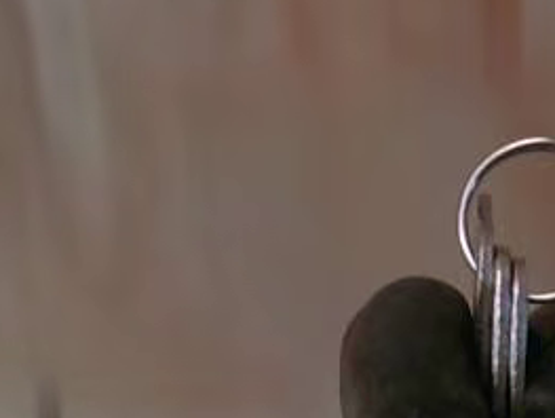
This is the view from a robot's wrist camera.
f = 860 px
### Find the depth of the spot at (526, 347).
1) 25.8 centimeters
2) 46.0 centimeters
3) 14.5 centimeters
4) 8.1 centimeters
4

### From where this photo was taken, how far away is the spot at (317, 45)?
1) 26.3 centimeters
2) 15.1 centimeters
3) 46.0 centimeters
1

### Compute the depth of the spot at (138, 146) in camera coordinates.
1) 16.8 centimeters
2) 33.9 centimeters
2

